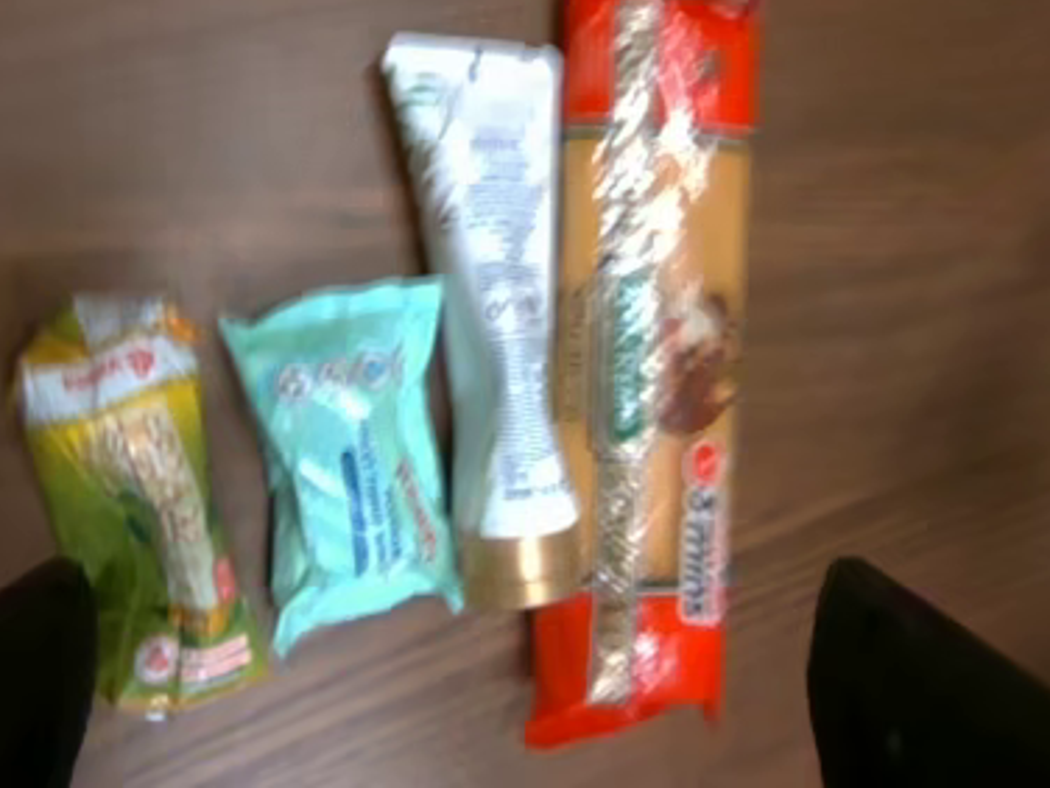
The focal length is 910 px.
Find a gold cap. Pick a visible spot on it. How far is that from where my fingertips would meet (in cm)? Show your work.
Where the fingertips would meet: at (431, 608), depth ≈ 9.5 cm
Gold cap: at (520, 574), depth ≈ 32.2 cm
Ahead = object depth - fingertip depth = 32.2 - 9.5 = 22.7 cm
Right of the fingertips ≈ 2.9 cm
Down from the fingertips ≈ 6.8 cm
Total distance = √(ahead² + right² + down²) = √(22.7² + 2.9² + 6.8²) = 23.9 cm
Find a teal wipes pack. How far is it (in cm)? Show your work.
Position in the image: (333, 356)
Opposite edges: (327, 291), (382, 610)
Size in the image = √((382 - 327)² + (610 - 291)²) = 324 px
Physical size ≈ 11.9 cm
Distance = focal length × physical size / size in the image = 910 × 11.9 / 324 = 33.4 cm
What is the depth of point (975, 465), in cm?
45.2
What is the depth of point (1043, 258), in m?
0.462
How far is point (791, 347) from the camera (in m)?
0.415
